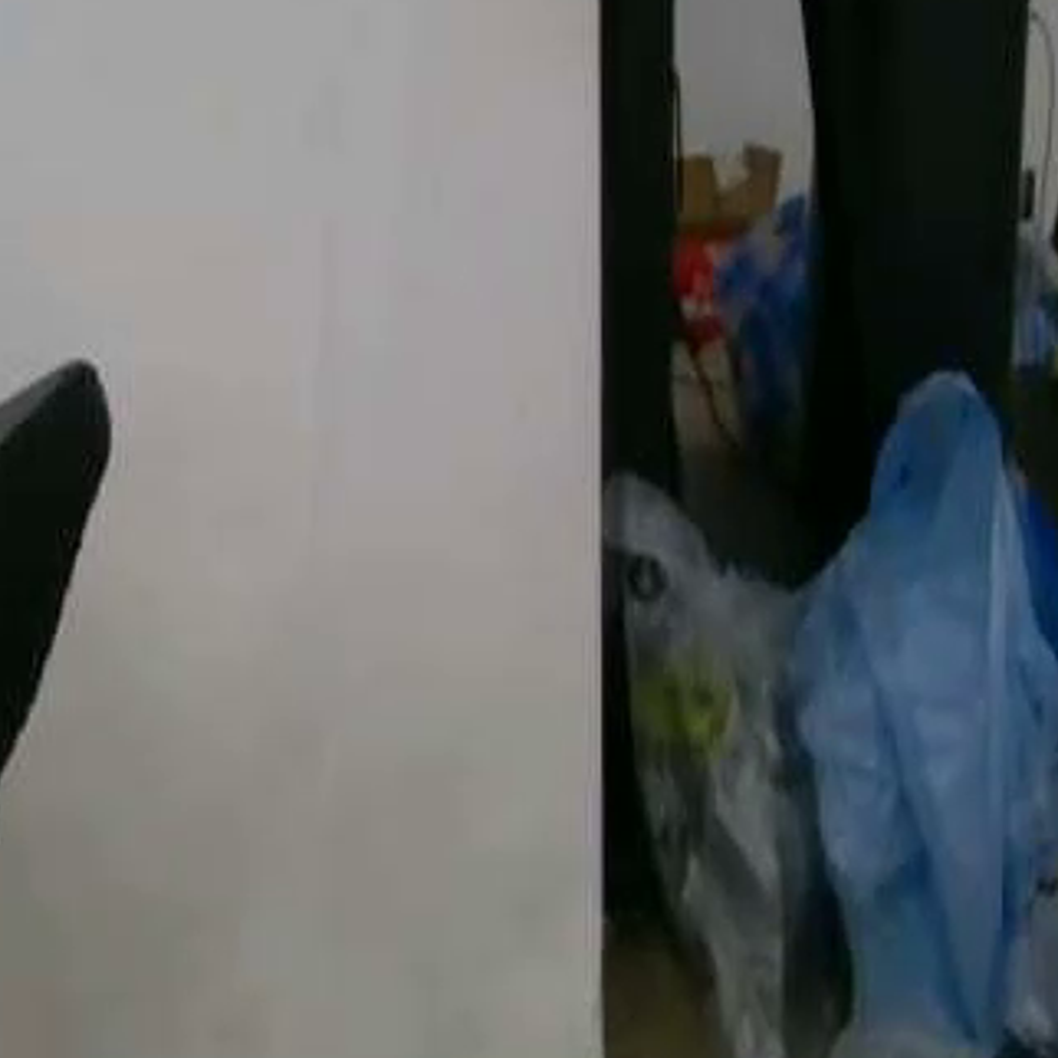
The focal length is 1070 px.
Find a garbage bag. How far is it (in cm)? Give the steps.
Location: (731, 813)
Opposite edges: (644, 788), (788, 767)
Span in pixels = √((788 − 644)² + (788 − 767)²) = 146 px
True span ≈ 9.3 cm
Depth = focal length × true span / span in pixels = 1070 × 9.3 / 146 = 68.2 cm
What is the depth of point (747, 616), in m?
0.707
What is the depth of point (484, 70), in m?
0.420
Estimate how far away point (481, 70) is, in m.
0.420
